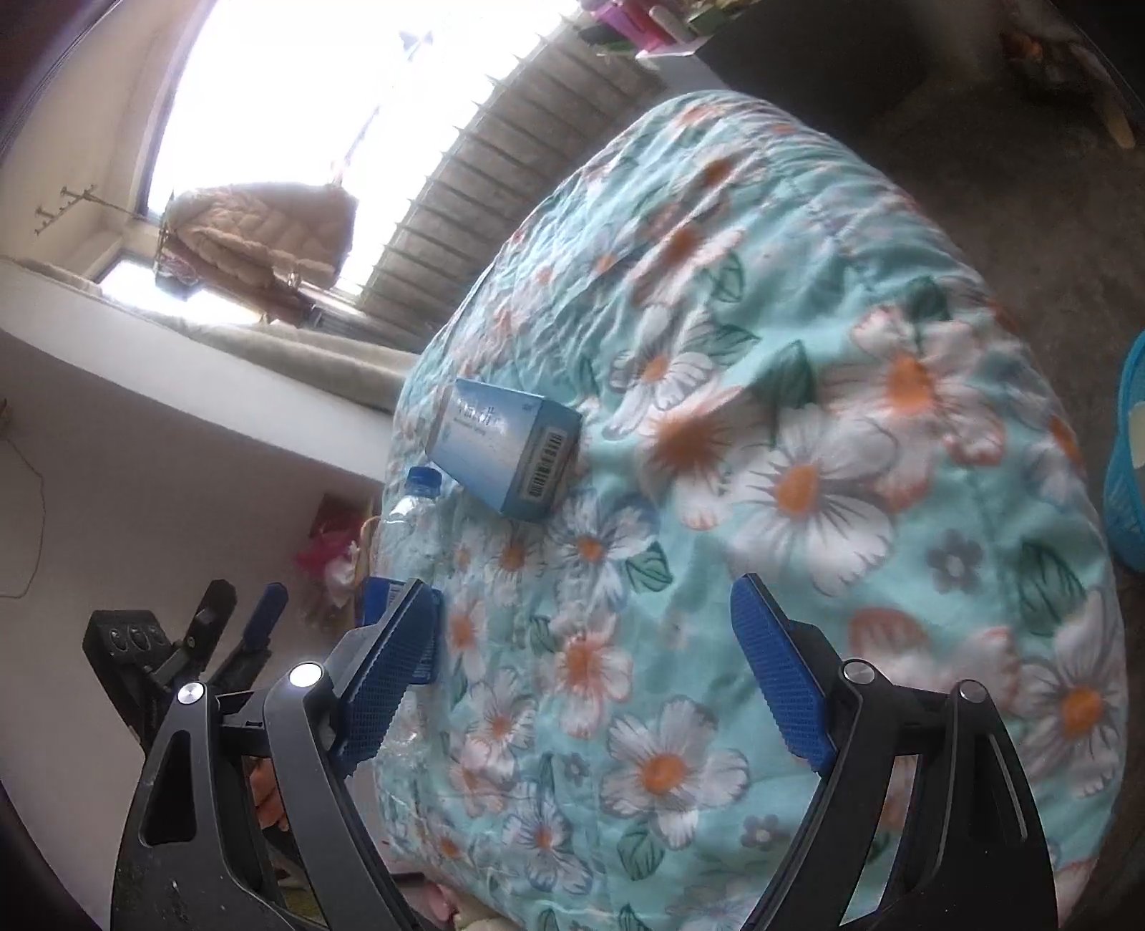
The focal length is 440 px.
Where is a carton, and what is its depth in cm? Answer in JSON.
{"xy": [505, 448], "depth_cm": 24.4}
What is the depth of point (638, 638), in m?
0.167
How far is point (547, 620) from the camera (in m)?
0.214
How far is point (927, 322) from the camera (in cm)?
10.4
